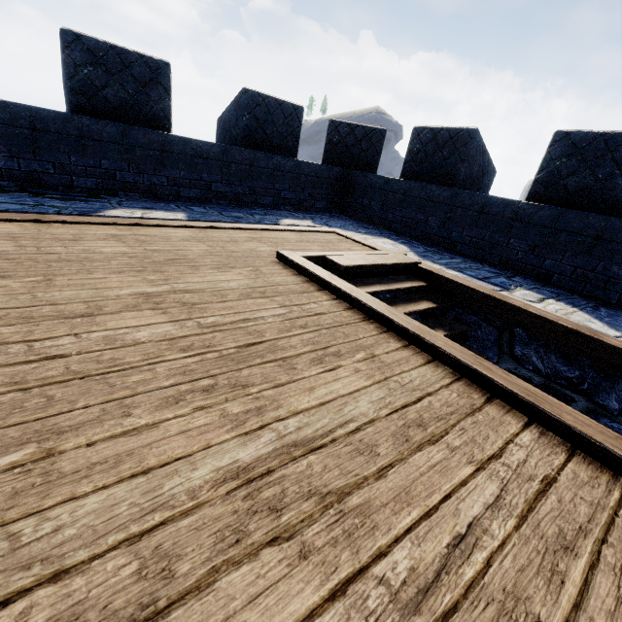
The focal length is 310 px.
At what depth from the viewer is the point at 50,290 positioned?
6.29 ft

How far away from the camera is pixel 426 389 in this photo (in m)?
1.65

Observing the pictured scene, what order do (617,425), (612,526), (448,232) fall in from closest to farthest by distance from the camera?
1. (612,526)
2. (617,425)
3. (448,232)

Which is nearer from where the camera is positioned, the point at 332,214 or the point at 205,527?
the point at 205,527

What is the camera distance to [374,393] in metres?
1.54

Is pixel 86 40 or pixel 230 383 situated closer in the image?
pixel 230 383

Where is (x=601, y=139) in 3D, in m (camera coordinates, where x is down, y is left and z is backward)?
(-2.23, -3.77, -4.04)

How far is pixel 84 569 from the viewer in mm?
742

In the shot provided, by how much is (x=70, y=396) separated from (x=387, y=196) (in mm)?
6438

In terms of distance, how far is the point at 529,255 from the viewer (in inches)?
181

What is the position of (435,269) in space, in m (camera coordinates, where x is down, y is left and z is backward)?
(-0.53, -1.60, -3.99)

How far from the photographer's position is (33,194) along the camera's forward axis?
401cm

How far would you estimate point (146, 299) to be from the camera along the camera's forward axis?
200 centimetres

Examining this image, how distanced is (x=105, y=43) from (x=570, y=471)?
260 inches

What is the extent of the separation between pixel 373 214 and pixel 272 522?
6.68 metres

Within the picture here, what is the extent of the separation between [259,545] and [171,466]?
374 millimetres

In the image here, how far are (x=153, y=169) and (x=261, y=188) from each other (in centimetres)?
199

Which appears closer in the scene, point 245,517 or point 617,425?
point 245,517

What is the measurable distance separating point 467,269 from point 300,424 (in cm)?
410

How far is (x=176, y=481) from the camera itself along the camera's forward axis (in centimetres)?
97

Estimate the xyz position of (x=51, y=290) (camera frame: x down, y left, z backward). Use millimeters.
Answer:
(-129, 1601, -1923)

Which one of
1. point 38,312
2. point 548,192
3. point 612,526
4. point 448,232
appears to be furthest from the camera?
point 448,232

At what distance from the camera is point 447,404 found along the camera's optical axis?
1560 mm
